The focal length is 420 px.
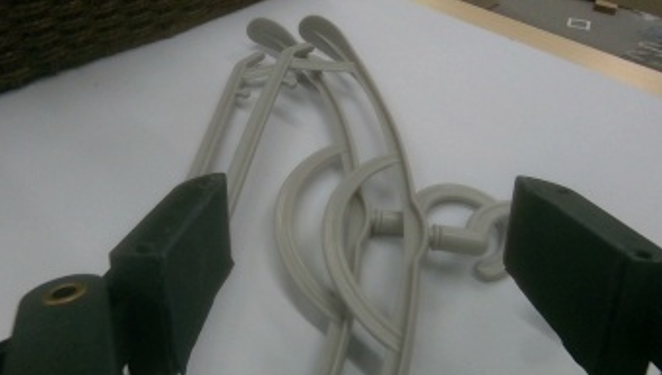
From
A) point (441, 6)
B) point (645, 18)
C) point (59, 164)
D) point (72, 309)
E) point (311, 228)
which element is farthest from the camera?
point (645, 18)

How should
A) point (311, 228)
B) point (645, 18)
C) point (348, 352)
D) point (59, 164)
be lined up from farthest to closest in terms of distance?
point (645, 18)
point (59, 164)
point (311, 228)
point (348, 352)

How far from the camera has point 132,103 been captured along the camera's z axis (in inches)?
12.09

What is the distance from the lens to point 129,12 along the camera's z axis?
0.346 meters

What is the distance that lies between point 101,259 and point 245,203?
0.079 metres

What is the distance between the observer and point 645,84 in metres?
0.386

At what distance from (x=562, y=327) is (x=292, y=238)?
14.9 cm

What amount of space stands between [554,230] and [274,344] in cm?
13.8

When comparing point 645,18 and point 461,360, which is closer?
point 461,360

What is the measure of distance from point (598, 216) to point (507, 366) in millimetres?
129

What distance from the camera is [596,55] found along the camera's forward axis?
0.420m

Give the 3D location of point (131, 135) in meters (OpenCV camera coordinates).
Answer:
(-0.135, -0.036, 0.283)

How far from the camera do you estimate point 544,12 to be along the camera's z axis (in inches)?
77.57

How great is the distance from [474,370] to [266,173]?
0.155 metres

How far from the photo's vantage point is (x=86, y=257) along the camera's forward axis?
0.216 m

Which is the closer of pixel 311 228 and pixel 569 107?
pixel 311 228

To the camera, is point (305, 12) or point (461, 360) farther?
point (305, 12)

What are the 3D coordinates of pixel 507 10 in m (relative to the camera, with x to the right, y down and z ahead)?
(0.844, -0.845, 1.980)

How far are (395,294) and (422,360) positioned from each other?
33 mm

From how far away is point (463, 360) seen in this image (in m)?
0.187

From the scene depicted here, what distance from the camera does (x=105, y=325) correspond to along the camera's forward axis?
0.059 meters

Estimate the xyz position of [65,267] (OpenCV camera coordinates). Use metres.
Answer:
(-0.133, 0.040, 0.211)

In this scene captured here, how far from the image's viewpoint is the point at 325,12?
428mm
